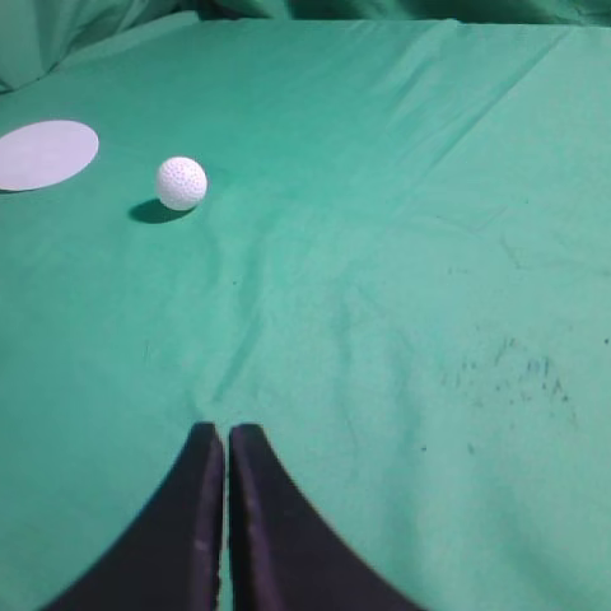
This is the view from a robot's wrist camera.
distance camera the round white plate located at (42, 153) about 0.631 m
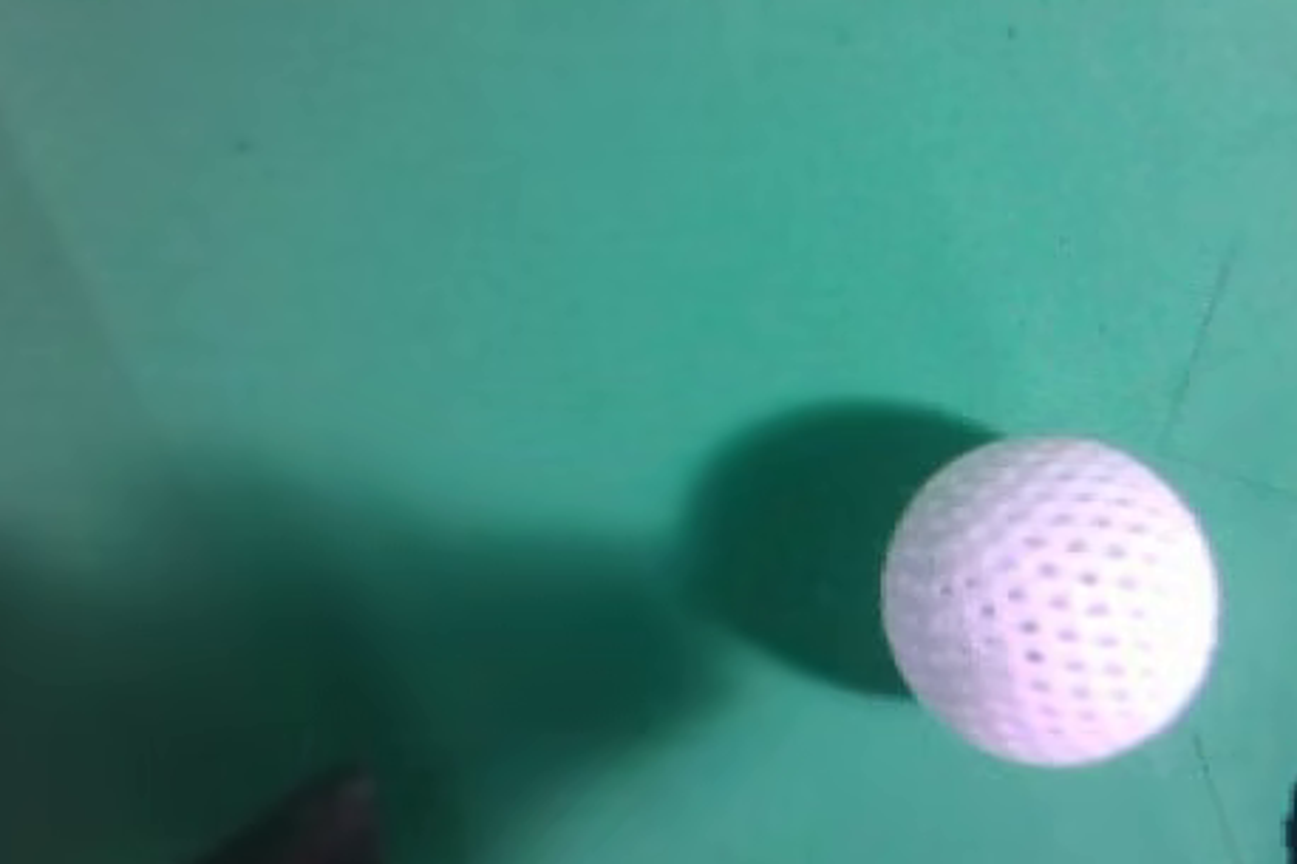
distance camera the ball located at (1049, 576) about 0.147 m
